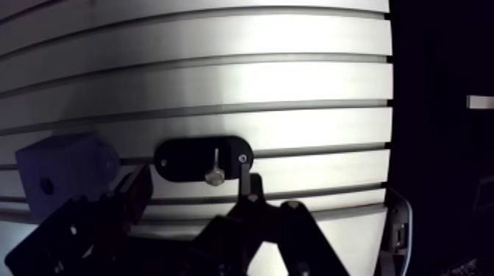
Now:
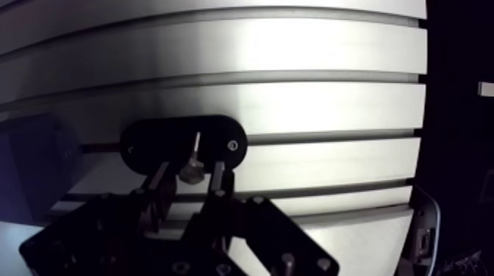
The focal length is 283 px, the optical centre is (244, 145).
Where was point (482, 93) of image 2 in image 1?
[471, 106]
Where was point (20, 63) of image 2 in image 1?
[64, 90]
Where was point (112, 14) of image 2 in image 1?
[148, 55]
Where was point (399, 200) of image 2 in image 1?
[375, 200]
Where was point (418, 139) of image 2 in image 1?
[388, 150]
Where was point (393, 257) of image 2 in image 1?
[374, 248]
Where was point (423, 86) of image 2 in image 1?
[390, 109]
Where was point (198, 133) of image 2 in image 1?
[216, 149]
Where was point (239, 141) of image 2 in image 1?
[247, 155]
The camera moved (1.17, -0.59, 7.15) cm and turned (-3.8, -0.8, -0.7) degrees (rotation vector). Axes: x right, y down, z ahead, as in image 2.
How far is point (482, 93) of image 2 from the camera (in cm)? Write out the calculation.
In image 1: (471, 106)
Lens distortion: too large to triangulate
Estimated depth ≈ 108.4 cm
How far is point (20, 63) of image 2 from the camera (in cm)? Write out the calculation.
In image 1: (64, 90)
Lens distortion: too large to triangulate
Estimated depth ≈ 19.5 cm
